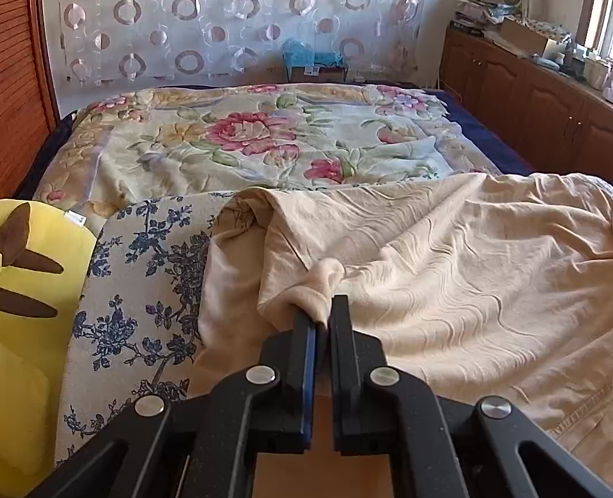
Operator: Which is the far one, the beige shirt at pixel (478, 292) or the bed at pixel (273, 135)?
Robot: the bed
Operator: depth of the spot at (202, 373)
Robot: 18.9 cm
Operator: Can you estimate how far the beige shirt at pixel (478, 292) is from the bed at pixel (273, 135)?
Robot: 85.5 cm
